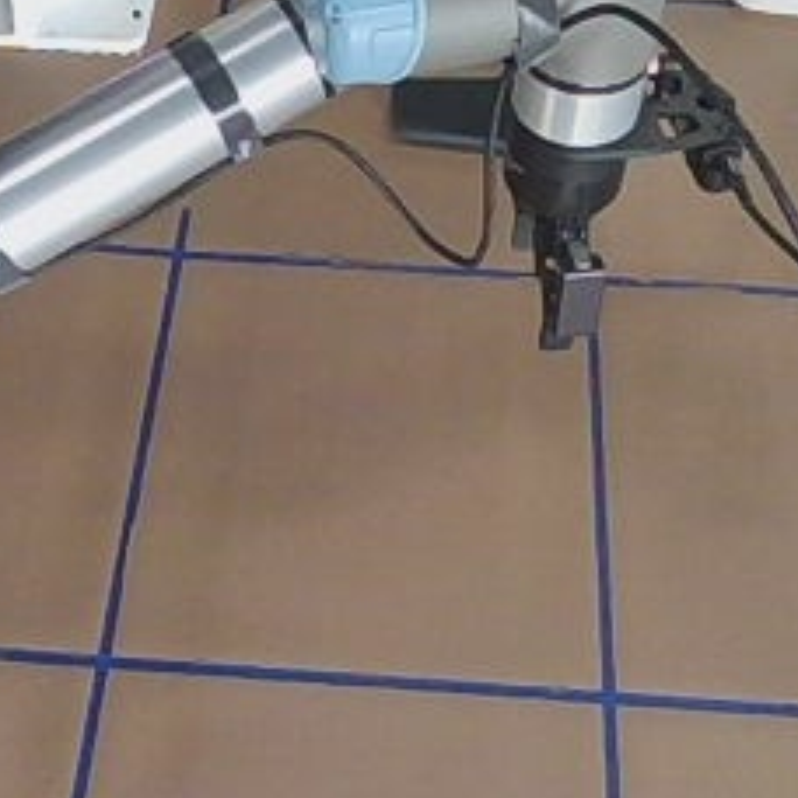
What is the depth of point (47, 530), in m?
1.087
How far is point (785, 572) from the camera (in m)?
1.067
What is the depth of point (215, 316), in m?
1.215
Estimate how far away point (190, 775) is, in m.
0.974
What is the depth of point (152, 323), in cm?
121.1
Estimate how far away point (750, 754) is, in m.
0.981
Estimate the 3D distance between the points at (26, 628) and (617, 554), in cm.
48.7
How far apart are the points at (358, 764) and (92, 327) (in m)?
0.467
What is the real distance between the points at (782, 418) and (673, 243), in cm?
20.7
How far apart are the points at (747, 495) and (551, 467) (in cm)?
16.8
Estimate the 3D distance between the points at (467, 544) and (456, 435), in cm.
10.3
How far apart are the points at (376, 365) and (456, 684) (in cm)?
30.2
